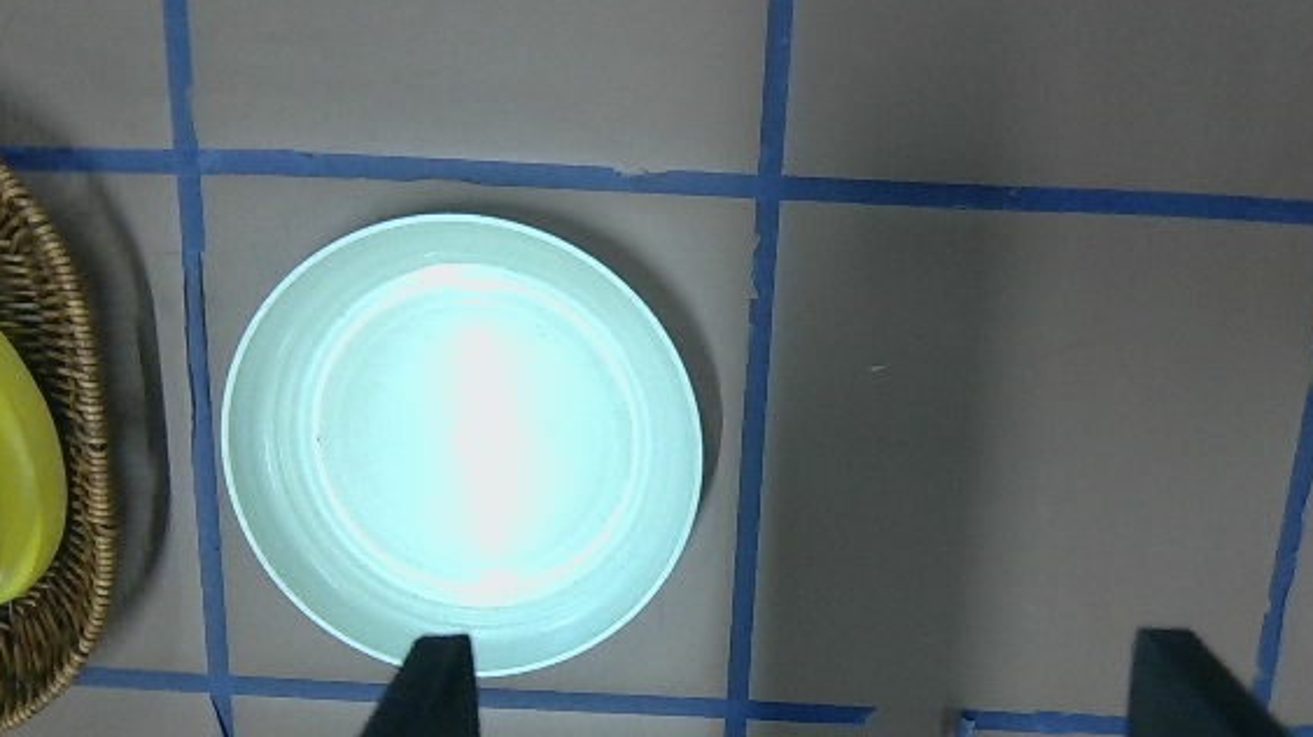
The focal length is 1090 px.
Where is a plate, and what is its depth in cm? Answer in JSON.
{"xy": [462, 448], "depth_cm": 46.6}
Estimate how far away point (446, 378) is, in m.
0.459
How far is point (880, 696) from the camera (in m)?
0.499
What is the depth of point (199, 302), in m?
0.458
